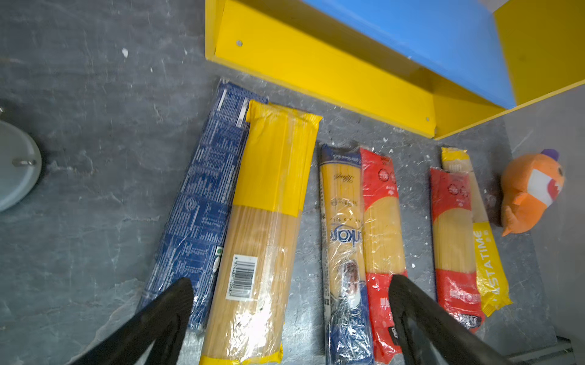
If the red-ended spaghetti pack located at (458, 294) should be pushed away from the barcode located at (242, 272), do the fingers go on its left or right side in the camera image?
a: left
b: right
a: left
Of the two upright gridlines in a rule-of-thirds overlay, which one, right or left, is closer to the red-ended spaghetti pack?
a: right
b: left
a: right
To approach the barcode from its side facing toward the gripper, should you come in from the left or right, in the camera's view?
a: left
b: right
b: right
